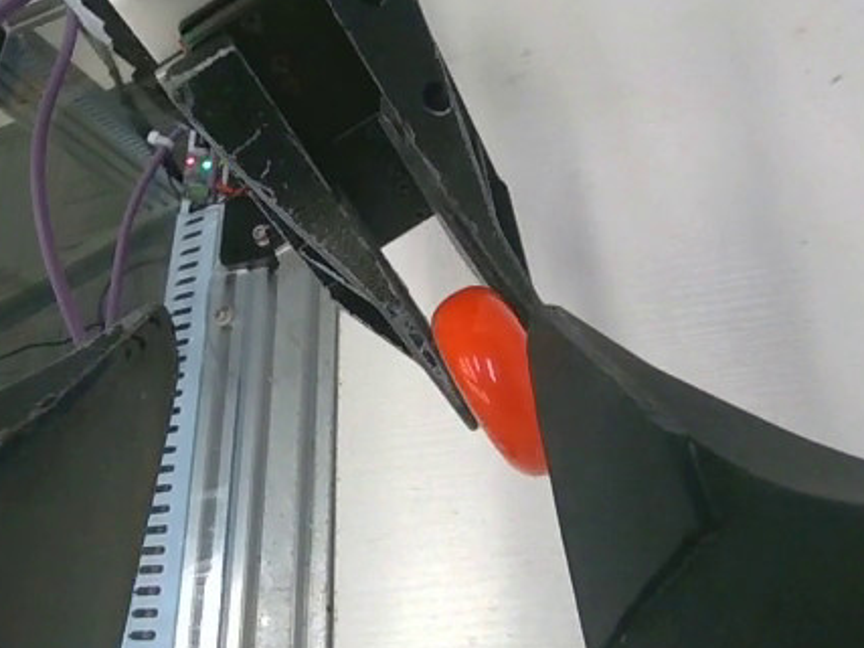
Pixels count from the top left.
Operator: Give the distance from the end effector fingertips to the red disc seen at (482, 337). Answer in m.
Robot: 0.052 m.
